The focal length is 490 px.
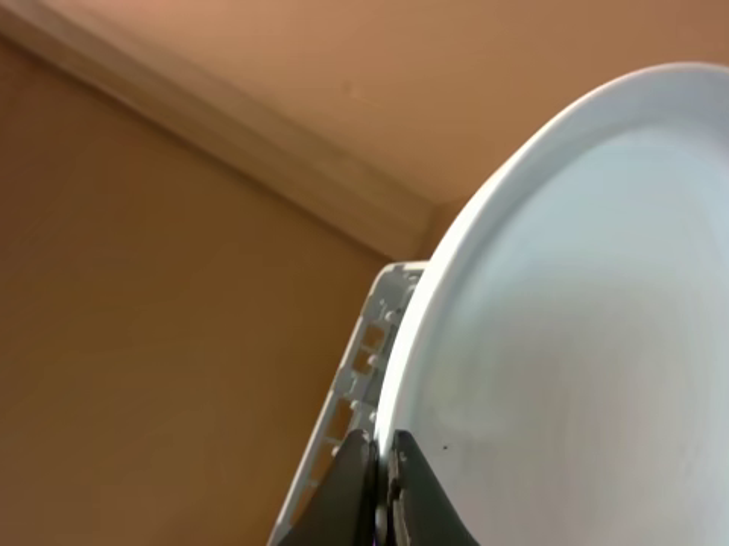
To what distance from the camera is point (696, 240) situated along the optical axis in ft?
0.458

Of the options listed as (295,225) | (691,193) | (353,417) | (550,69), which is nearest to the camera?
(691,193)

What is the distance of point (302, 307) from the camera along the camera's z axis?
76.0cm

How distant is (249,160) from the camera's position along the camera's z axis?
746 millimetres

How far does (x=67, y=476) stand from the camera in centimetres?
65.1

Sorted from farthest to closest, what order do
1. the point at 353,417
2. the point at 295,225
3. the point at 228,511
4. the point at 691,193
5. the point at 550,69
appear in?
1. the point at 295,225
2. the point at 228,511
3. the point at 353,417
4. the point at 550,69
5. the point at 691,193

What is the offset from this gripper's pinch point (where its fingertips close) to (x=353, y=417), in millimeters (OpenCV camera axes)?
(-15, 124, 447)

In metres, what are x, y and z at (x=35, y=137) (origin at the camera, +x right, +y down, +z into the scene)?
(-0.468, -0.194, 0.710)

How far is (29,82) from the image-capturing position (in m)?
0.719

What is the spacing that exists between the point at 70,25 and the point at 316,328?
55.6 centimetres

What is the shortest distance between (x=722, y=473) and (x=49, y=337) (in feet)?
2.461

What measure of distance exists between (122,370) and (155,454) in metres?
0.124

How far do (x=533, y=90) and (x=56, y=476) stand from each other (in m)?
0.738

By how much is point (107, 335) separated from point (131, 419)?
120 mm

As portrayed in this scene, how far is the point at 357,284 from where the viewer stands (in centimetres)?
78.5

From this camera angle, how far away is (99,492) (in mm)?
657

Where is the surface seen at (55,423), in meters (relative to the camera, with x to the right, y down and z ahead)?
(-0.407, 0.199, 0.658)

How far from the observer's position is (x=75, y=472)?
0.654 m

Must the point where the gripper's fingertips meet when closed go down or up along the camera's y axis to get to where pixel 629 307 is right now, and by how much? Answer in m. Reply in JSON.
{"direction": "up", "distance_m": 0.025}

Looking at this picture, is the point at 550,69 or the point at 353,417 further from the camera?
the point at 353,417

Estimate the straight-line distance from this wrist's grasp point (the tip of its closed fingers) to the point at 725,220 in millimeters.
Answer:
125

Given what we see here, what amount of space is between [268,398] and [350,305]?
0.606ft

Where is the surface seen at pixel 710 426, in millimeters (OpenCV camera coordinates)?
(111, 49, 153)

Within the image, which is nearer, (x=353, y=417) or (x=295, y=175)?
(x=353, y=417)

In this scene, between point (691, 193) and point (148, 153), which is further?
point (148, 153)

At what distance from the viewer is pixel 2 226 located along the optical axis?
0.682 m

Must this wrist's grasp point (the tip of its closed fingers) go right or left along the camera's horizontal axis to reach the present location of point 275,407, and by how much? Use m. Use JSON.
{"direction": "left", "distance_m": 0.133}
